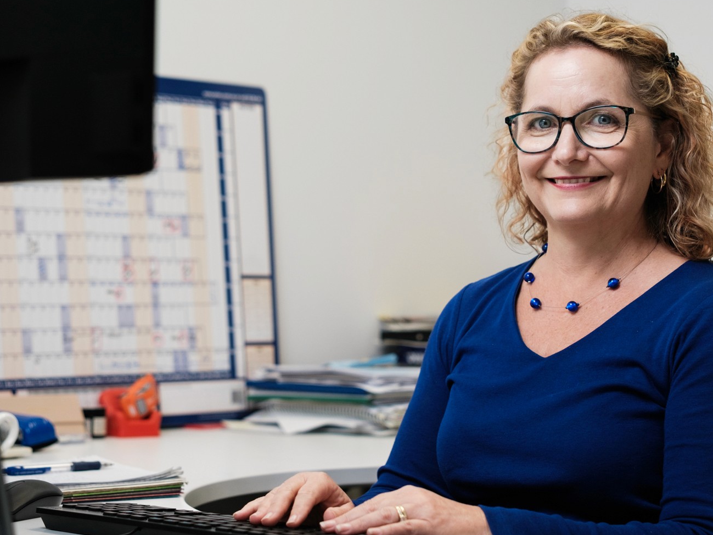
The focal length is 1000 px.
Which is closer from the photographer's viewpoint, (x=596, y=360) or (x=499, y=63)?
(x=596, y=360)

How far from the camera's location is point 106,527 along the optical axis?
102 centimetres

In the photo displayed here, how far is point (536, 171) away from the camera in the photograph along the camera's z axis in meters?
1.47

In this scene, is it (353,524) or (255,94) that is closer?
(353,524)

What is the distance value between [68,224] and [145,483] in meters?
0.93

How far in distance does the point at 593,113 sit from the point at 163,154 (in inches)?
43.8

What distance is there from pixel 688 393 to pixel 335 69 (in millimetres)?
1520

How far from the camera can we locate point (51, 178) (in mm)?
758

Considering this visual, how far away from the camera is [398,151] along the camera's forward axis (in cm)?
261

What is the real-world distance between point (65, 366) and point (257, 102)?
749 millimetres

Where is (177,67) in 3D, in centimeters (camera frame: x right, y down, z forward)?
(-40, -45, 224)

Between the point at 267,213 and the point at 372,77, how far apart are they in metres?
0.49

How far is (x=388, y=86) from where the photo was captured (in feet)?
8.52

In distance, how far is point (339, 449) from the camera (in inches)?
73.5

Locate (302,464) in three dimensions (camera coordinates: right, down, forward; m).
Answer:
(-0.09, 0.33, 1.69)

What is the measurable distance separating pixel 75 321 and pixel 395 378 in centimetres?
68

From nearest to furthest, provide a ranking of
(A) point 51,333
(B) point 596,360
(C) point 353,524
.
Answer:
(C) point 353,524 → (B) point 596,360 → (A) point 51,333

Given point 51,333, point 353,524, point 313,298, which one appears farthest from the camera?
point 313,298

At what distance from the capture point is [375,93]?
2.57m

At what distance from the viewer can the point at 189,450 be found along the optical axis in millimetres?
1832

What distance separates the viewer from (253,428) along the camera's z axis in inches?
84.4

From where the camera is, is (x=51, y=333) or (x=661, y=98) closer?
(x=661, y=98)

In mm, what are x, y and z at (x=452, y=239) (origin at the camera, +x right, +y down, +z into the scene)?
(262, -77, 2722)
